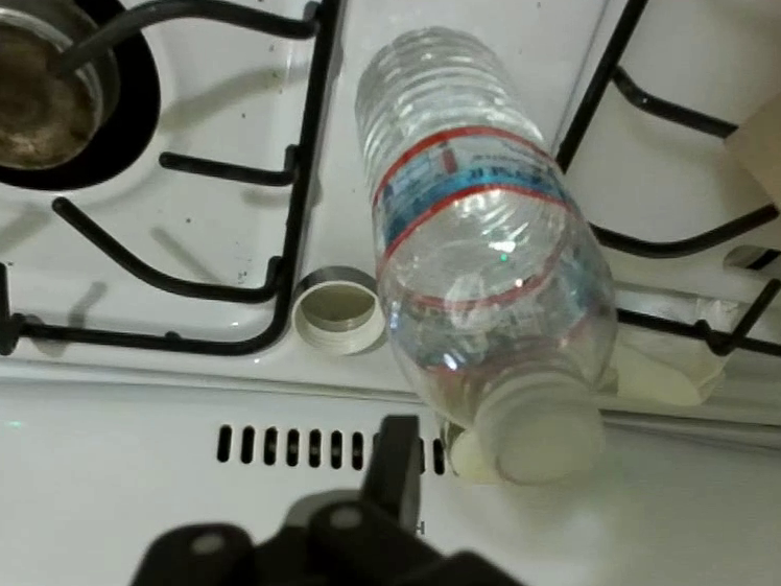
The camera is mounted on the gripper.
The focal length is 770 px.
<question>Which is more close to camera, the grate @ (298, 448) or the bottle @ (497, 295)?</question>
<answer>The closer one is the bottle.</answer>
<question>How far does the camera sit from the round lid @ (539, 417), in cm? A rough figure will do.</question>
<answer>Close to 17 centimetres.</answer>
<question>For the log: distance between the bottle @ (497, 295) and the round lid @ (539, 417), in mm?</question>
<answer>My estimate is 33 millimetres.</answer>
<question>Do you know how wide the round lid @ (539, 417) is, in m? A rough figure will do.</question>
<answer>0.03 metres or so.</answer>
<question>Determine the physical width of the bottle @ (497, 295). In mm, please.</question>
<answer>Close to 58 millimetres.</answer>
